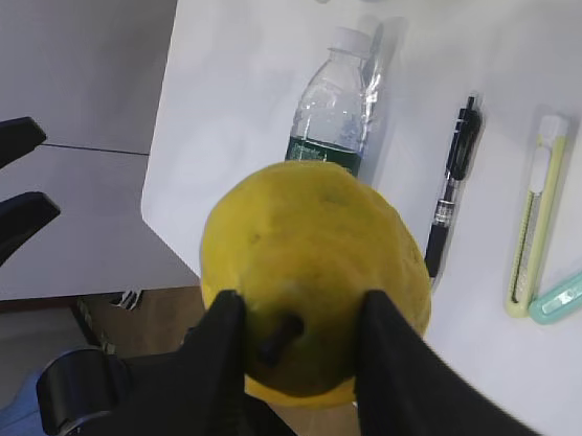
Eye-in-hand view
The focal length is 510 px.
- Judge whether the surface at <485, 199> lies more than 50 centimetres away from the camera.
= No.
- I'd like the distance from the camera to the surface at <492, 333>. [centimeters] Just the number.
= 34.9
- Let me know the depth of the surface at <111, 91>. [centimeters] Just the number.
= 120.5
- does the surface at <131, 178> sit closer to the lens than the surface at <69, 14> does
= No.
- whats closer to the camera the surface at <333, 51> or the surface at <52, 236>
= surface at <333, 51>
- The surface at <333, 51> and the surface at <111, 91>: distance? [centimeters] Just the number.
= 91.4
